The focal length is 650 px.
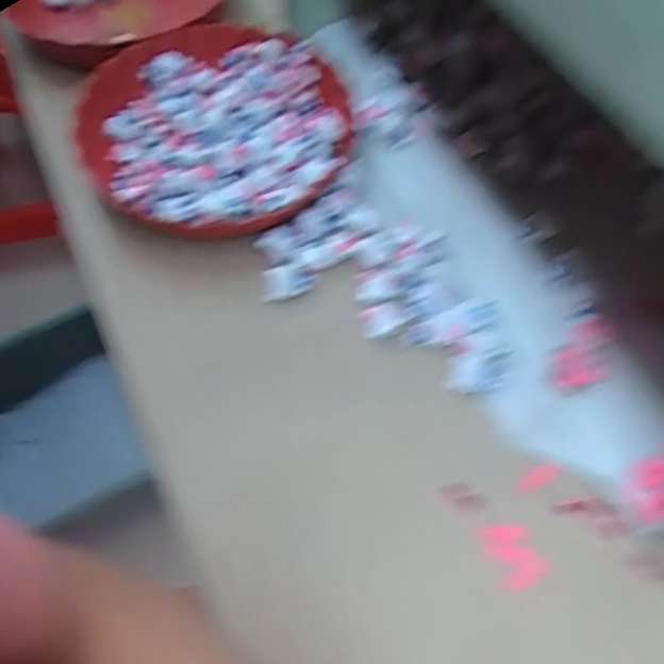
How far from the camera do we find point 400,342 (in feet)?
1.634

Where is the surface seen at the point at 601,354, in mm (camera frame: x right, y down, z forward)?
(196, 17, 473)

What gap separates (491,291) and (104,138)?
1.201 feet

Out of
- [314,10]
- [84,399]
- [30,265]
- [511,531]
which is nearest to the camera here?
[511,531]

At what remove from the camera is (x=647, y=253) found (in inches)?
20.14

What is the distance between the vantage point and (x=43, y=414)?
1177mm

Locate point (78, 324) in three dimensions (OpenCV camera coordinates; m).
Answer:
(-0.426, -0.013, 1.095)

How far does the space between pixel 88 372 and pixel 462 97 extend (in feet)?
2.711

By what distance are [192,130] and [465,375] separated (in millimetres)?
294

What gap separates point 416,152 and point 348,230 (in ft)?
0.340

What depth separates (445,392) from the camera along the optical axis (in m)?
0.471

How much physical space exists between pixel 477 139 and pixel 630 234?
15.3cm

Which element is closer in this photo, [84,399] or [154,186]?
[154,186]

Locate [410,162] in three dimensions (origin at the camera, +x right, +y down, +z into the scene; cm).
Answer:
(6.8, -14.8, 56.8)

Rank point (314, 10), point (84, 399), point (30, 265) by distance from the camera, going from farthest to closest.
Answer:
point (30, 265) → point (84, 399) → point (314, 10)

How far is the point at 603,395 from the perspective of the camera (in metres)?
0.461

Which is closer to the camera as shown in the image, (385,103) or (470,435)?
(470,435)

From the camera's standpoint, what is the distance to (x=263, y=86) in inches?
23.51

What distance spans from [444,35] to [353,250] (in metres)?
0.226

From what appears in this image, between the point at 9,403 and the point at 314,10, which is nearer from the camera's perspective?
the point at 314,10

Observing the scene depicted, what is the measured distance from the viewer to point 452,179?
557mm

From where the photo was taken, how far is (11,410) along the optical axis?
3.857 ft

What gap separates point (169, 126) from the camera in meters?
0.557
